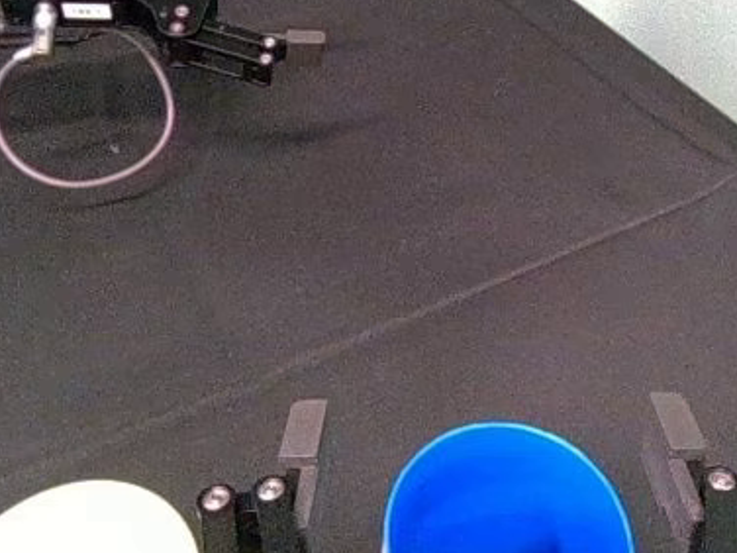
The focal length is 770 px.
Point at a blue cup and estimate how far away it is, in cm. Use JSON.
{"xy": [498, 501], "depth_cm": 24.3}
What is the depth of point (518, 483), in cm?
23.9
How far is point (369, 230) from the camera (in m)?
0.402
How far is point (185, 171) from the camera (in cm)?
42.5
